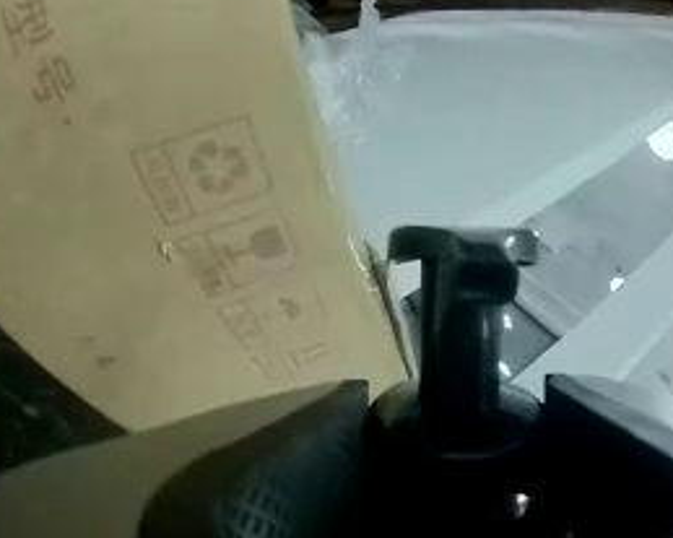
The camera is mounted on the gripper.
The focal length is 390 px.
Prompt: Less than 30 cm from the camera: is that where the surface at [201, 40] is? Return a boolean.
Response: true

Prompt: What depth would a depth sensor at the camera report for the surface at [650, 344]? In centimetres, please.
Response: Estimated at 123.5 cm.

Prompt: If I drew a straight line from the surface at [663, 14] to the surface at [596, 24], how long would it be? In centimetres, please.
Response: My estimate is 30.9 cm.

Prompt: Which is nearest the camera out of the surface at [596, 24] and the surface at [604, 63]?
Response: The closer one is the surface at [604, 63].

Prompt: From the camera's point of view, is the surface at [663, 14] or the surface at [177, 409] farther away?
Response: The surface at [663, 14] is the farther one.

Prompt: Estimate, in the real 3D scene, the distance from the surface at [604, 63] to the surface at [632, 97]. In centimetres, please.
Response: roughly 31.1 cm

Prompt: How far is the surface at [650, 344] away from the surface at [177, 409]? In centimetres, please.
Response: Roughly 162.5 cm in a straight line.

